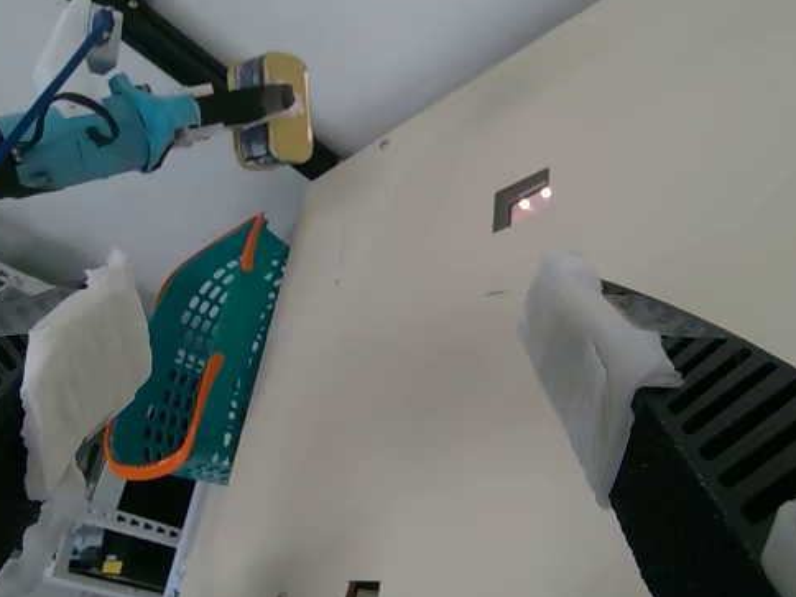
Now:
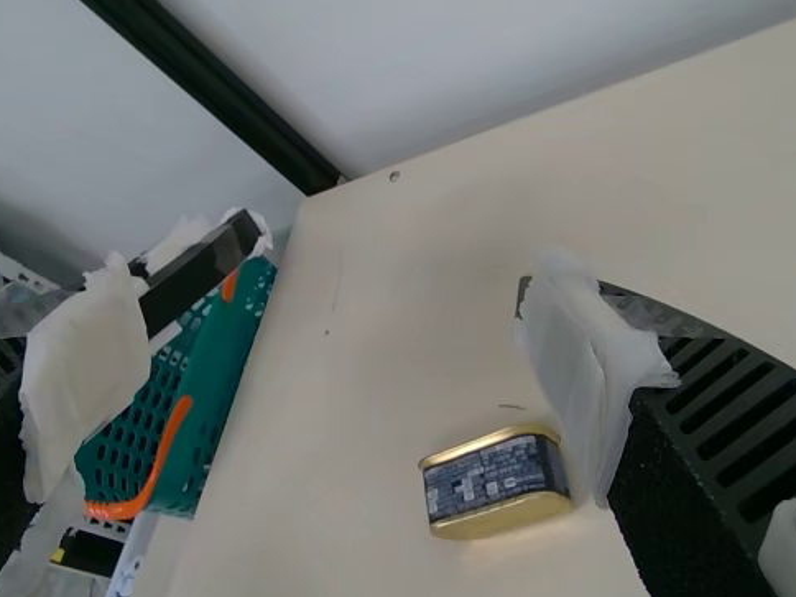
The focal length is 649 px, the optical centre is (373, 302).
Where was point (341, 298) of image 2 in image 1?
[346, 252]
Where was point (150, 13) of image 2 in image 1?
[157, 27]
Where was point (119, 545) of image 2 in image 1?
[171, 550]
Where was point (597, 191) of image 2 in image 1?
[553, 110]
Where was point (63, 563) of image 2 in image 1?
[121, 577]
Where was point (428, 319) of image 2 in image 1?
[421, 247]
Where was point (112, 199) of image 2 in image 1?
[139, 217]
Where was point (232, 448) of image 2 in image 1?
[263, 397]
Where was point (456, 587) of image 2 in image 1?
[461, 446]
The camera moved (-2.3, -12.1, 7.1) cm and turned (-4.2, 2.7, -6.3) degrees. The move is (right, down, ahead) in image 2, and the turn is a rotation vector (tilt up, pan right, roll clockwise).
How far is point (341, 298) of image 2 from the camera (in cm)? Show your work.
In image 1: (346, 252)
Lens distortion: small
Without the rotation = (346, 252) rotated by (4.2, -2.7, 6.3) degrees = (323, 199)
Shift in y = 199 - 298 = -99 px
Pixels from centre = 199 - 302 = -103 px
Depth = (focal length * move down - pixels from centre * move ahead) / shift = (649 * (-12.1) - (-103) * 7.1) / (-99) = (-7852.9 - (-731.3)) / (-99) = -7121.6 / (-99) = 71.9 cm
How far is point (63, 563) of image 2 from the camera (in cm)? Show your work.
In image 1: (121, 577)
Lens distortion: small
Without the rotation = (121, 577) rotated by (4.2, -2.7, 6.3) degrees = (66, 497)
Shift in y = 497 - 563 = -66 px
Pixels from centre = 497 - 302 = 195 px
Depth = (focal length * move down - pixels from centre * move ahead) / shift = (649 * (-12.1) - 195 * 7.1) / (-66) = (-7852.9 - 1384.5) / (-66) = -9237.4 / (-66) = 140.0 cm
